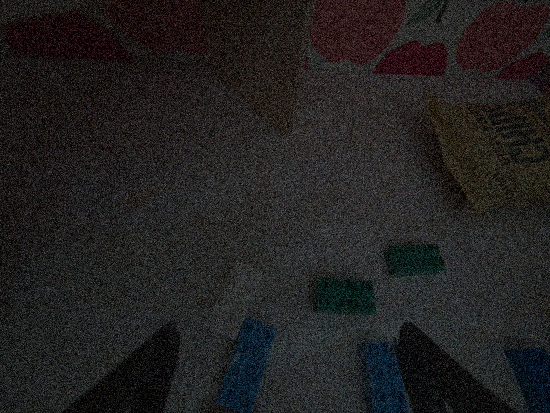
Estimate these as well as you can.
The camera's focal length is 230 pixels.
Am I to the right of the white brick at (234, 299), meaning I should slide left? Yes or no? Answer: Yes
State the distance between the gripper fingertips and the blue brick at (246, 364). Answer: ~5.6 inches
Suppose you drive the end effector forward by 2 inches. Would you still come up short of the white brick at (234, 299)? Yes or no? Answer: Yes
